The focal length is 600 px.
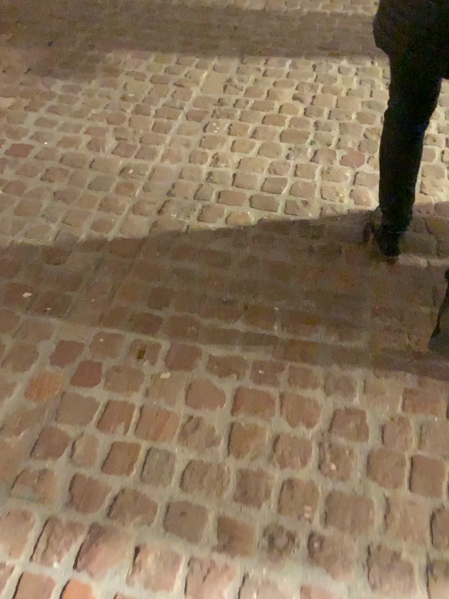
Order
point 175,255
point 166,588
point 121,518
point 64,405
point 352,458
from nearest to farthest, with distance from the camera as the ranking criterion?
point 166,588, point 121,518, point 352,458, point 64,405, point 175,255

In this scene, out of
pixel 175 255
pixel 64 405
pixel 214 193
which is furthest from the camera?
pixel 214 193

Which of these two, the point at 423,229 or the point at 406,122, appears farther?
the point at 423,229

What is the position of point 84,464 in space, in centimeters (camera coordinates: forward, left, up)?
(138, 32, -38)

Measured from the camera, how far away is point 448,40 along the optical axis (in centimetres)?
123

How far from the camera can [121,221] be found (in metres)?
2.03

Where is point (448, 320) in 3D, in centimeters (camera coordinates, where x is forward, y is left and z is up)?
(173, -64, -6)

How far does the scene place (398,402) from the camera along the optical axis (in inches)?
59.6

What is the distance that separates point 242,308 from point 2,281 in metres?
0.74

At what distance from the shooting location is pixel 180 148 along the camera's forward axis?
2.38 metres

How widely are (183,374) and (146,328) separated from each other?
0.64 ft

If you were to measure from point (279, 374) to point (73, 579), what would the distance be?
0.69m

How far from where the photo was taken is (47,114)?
2.53m

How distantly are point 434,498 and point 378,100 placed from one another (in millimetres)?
1871

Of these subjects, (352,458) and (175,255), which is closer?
(352,458)

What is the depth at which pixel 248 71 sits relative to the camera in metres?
2.87

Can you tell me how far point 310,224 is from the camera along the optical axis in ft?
6.67

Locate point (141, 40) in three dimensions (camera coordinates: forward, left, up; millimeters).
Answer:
(3104, 436, 1351)

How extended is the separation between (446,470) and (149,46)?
8.34ft

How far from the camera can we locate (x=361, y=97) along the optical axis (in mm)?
2676

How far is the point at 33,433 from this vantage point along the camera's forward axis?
1.43m

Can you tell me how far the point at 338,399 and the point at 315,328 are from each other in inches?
9.4

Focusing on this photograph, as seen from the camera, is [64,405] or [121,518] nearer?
[121,518]
